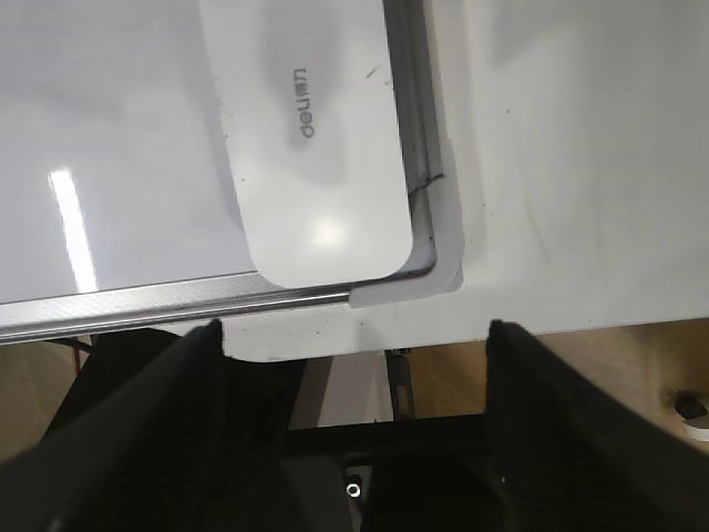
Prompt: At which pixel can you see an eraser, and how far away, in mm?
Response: (315, 154), 188 mm

